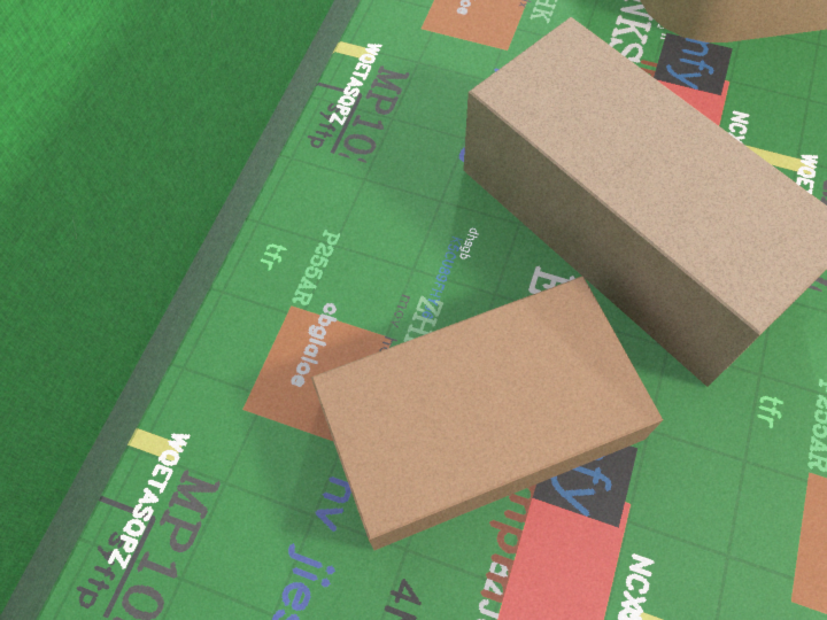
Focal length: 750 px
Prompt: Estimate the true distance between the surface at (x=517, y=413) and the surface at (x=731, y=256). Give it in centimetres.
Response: 9.9

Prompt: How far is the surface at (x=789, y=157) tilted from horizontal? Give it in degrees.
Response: 0

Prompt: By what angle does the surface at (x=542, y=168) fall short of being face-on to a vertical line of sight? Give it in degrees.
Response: 90

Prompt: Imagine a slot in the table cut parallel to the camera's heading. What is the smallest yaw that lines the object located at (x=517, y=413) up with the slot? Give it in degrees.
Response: 71

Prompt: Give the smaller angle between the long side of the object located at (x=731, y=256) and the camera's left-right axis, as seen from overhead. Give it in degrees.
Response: 48

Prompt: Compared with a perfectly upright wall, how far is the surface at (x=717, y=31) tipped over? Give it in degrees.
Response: 0

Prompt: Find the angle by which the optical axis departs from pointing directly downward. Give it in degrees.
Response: 25

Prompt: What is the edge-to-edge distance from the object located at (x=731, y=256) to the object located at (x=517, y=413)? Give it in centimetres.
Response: 1.4

